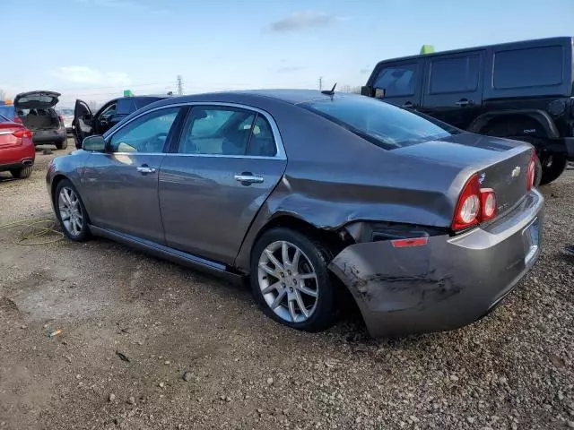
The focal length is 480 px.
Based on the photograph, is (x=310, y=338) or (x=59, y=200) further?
(x=59, y=200)

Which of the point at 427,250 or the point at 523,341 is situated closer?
the point at 427,250

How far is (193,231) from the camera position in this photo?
3514 millimetres

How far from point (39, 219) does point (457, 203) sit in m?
5.52

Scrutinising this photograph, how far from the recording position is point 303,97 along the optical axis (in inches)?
131

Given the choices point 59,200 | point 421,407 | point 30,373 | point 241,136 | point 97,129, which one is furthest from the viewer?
point 97,129

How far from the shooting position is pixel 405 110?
3648 mm

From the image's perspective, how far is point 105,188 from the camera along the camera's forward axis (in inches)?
170

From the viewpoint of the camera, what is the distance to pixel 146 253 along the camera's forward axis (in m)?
4.46

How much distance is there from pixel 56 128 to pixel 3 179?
5.05 m

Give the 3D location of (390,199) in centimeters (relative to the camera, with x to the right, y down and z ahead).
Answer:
(53, -8, 244)

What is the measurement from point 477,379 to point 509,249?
69cm

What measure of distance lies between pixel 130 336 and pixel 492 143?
2.55m

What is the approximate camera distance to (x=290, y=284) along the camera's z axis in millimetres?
2979

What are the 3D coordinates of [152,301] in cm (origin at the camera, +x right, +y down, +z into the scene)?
(-98, 64, 351)

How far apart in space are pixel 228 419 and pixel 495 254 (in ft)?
5.02

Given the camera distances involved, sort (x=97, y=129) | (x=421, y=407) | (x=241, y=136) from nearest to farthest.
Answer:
1. (x=421, y=407)
2. (x=241, y=136)
3. (x=97, y=129)

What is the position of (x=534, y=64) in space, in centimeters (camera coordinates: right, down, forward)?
(309, -187, 595)

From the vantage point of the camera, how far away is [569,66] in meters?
5.68

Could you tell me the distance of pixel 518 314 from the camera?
304cm

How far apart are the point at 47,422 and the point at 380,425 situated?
1571mm

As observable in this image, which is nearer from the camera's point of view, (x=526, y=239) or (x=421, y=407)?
(x=421, y=407)

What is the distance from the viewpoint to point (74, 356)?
110 inches
